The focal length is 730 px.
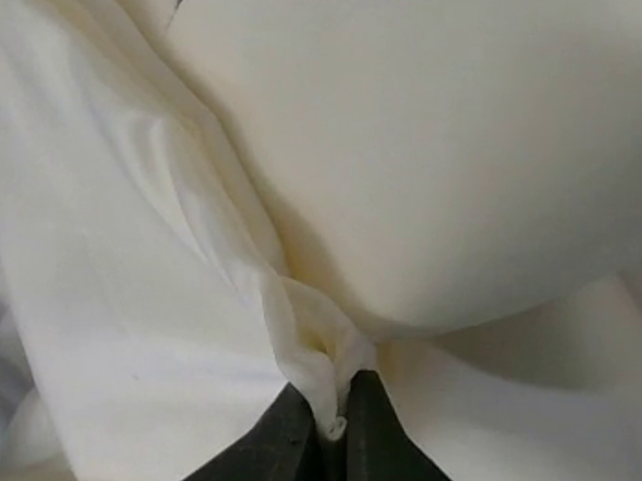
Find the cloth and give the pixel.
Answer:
(462,96)

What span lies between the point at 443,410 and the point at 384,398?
49 millimetres

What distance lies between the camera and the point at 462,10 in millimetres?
119

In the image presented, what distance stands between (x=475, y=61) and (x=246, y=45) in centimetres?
5.0

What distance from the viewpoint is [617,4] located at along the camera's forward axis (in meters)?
0.103

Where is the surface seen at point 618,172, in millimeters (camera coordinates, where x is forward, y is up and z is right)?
(112, 11, 47)

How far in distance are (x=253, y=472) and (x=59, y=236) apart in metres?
0.133

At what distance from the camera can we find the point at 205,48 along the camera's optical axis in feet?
0.504

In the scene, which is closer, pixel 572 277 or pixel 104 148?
pixel 572 277

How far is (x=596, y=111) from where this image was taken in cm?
10.9

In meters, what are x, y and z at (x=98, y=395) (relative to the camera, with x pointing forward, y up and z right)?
(0.224, -0.048, -0.068)

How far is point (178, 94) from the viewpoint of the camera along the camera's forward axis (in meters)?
0.158

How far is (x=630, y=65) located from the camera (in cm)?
10.4

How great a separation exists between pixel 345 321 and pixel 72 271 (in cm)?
9.5

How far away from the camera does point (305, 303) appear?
148mm

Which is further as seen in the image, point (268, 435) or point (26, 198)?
point (26, 198)

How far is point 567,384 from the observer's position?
0.149 meters

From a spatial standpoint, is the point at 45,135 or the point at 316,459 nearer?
the point at 316,459
